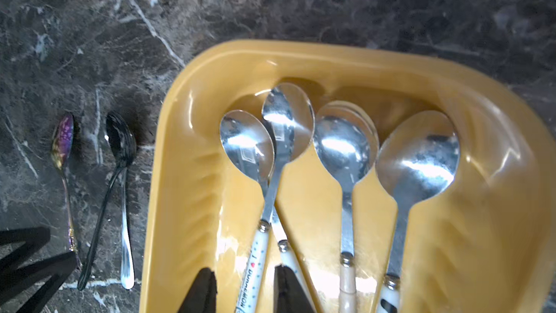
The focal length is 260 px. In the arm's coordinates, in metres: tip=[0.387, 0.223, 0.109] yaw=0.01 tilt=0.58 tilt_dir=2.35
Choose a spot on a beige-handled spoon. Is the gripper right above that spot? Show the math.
Beige-handled spoon: at (347, 213)
Where the gripper would land: (297, 200)
Offset right in the picture ~ 0.033 m
Offset up in the picture ~ -0.002 m
Picture right, in the arm's axes = (cos(yaw), sin(yaw)) = (cos(0.01), sin(0.01)) = (1.000, 0.010)
Picture up, in the arm's axes = (-sin(yaw), cos(yaw)) = (-0.010, 1.000)
Move = offset right * picture right + offset up * picture up = 0.033 * (1.000, 0.010) + (-0.002) * (-0.010, 1.000) = (0.033, -0.002) m
New position = tip + move = (0.387, 0.223) + (0.033, -0.002) = (0.420, 0.221) m
Distance to move = sqrt(0.033**2 + (-0.002)**2) = 0.033 m
Lined up (within 0.02 m)? 0.033 >= 0.02, so no
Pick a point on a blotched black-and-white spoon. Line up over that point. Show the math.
Blotched black-and-white spoon: at (397, 235)
Where the gripper would land: (297, 200)
Offset right in the picture ~ 0.061 m
Offset up in the picture ~ -0.012 m
Picture right, in the arm's axes = (cos(yaw), sin(yaw)) = (cos(0.01), sin(0.01)) = (1.000, 0.010)
Picture up, in the arm's axes = (-sin(yaw), cos(yaw)) = (-0.010, 1.000)
Move = offset right * picture right + offset up * picture up = 0.061 * (1.000, 0.010) + (-0.012) * (-0.010, 1.000) = (0.061, -0.011) m
New position = tip + move = (0.387, 0.223) + (0.061, -0.011) = (0.448, 0.212) m
Distance to move = sqrt(0.061**2 + (-0.011)**2) = 0.062 m
Already lined up (within 0.02 m)? 0.062 >= 0.02, so no
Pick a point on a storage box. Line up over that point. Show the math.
Storage box: at (193, 197)
Where the gripper would land: (297, 200)
Offset right in the picture ~ -0.065 m
Offset up in the picture ~ 0.002 m
Picture right, in the arm's axes = (cos(yaw), sin(yaw)) = (cos(0.01), sin(0.01)) = (1.000, 0.010)
Picture up, in the arm's axes = (-sin(yaw), cos(yaw)) = (-0.010, 1.000)
Move = offset right * picture right + offset up * picture up = -0.065 * (1.000, 0.010) + 0.002 * (-0.010, 1.000) = (-0.065, 0.001) m
New position = tip + move = (0.387, 0.223) + (-0.065, 0.001) = (0.322, 0.224) m
Distance to move = sqrt((-0.065)**2 + 0.001**2) = 0.065 m
Already lined up (within 0.02 m)? 0.065 >= 0.02, so no
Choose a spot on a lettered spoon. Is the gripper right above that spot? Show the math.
Lettered spoon: at (255, 251)
Where the gripper would land: (297, 200)
Offset right in the picture ~ -0.027 m
Offset up in the picture ~ -0.037 m
Picture right, in the arm's axes = (cos(yaw), sin(yaw)) = (cos(0.01), sin(0.01)) = (1.000, 0.010)
Picture up, in the arm's axes = (-sin(yaw), cos(yaw)) = (-0.010, 1.000)
Move = offset right * picture right + offset up * picture up = -0.027 * (1.000, 0.010) + (-0.037) * (-0.010, 1.000) = (-0.027, -0.037) m
New position = tip + move = (0.387, 0.223) + (-0.027, -0.037) = (0.360, 0.186) m
Distance to move = sqrt((-0.027)**2 + (-0.037)**2) = 0.046 m
Lined up (within 0.02 m)? 0.046 >= 0.02, so no
